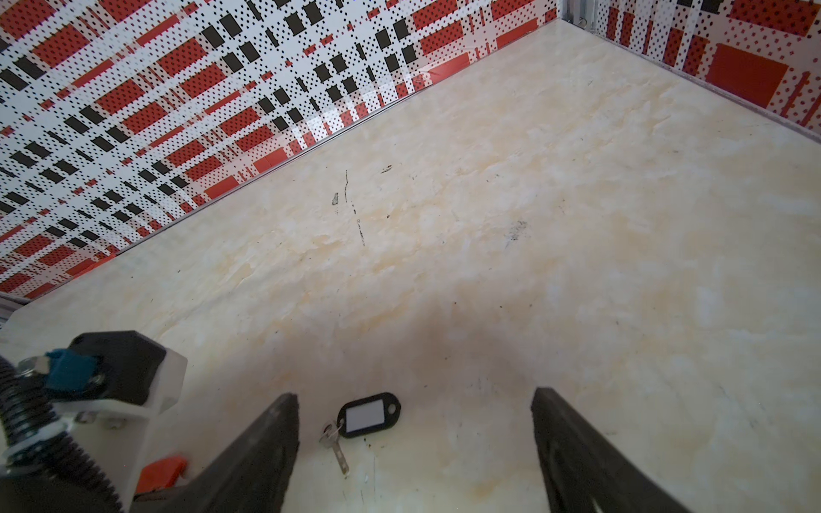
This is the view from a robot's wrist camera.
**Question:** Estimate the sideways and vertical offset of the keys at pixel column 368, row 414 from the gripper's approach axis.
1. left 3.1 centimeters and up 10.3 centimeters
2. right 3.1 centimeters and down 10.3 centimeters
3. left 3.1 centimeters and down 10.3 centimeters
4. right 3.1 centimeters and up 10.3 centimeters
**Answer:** 3

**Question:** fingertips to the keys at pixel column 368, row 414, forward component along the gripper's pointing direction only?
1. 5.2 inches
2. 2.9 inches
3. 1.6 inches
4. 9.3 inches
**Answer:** 2

